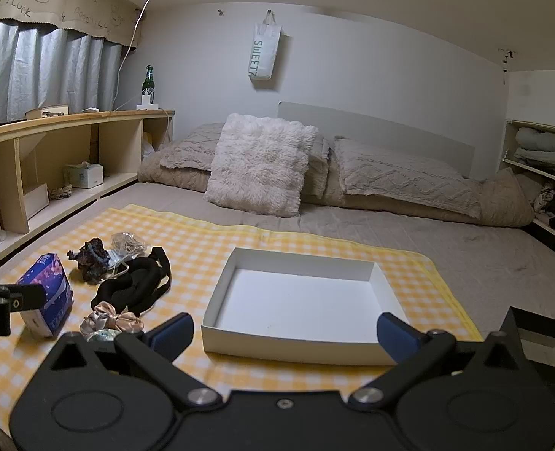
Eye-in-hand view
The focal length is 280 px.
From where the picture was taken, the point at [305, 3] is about 1.13 metres away.
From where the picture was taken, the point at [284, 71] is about 1.30 metres away.
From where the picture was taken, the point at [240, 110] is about 1.38 metres away.
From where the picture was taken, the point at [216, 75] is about 1.31 metres away.
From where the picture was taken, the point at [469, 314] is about 0.50 metres away.
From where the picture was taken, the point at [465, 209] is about 1.09 metres away.
